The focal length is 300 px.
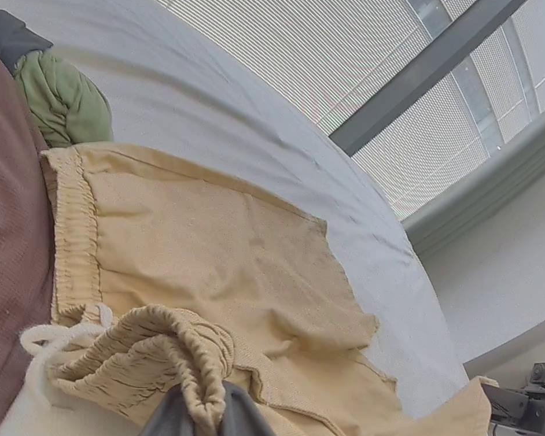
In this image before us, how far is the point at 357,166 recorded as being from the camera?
1.507 meters

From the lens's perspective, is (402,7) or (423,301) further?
(402,7)

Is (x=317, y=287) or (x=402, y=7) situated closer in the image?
(x=317, y=287)

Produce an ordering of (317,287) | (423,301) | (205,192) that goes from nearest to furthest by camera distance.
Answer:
(205,192) → (317,287) → (423,301)

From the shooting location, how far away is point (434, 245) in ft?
6.458

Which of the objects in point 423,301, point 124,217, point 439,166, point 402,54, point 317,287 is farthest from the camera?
point 439,166

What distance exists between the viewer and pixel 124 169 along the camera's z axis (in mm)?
246

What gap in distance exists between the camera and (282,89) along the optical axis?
134.3cm

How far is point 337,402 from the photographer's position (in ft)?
1.010

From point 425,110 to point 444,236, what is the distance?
2.867ft

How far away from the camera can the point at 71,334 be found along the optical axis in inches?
4.67

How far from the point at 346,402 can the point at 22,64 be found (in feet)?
1.611

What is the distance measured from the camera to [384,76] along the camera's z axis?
55.09 inches

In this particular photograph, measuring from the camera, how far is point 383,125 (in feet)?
4.796

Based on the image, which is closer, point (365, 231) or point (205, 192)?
point (205, 192)

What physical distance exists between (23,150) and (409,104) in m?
1.558

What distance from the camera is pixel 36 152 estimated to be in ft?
0.583

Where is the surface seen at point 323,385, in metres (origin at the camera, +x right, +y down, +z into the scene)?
(0.063, 0.182, 0.308)

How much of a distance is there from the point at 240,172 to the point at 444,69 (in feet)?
4.347

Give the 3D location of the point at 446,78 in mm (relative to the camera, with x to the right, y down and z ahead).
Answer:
(885, -677, 1367)

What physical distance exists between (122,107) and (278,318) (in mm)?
311

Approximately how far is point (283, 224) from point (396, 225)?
3.389 feet

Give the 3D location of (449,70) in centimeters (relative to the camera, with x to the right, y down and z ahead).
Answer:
(84.7, -67.4, 127.0)
